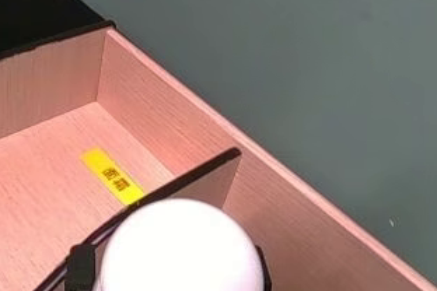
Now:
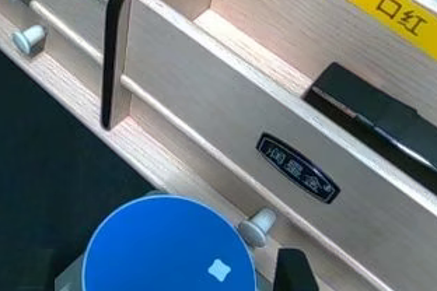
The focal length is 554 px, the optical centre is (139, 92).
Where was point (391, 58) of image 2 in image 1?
out of view
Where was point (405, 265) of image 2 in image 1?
out of view
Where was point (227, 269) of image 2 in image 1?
out of view
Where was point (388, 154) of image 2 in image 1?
out of view
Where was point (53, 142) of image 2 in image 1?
out of view
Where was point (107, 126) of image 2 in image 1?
out of view
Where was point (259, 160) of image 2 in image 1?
out of view
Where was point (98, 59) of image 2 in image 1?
out of view
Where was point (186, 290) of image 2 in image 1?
out of view
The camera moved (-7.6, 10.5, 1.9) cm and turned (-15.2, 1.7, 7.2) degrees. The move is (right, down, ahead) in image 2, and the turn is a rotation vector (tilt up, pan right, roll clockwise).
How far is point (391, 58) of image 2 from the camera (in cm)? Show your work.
Match in image 1: out of view, so can't triangulate
Depth by eye ≈ 19.7 cm
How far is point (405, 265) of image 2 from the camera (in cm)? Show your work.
Match in image 1: out of view, so can't triangulate
Depth by eye ≈ 16.9 cm
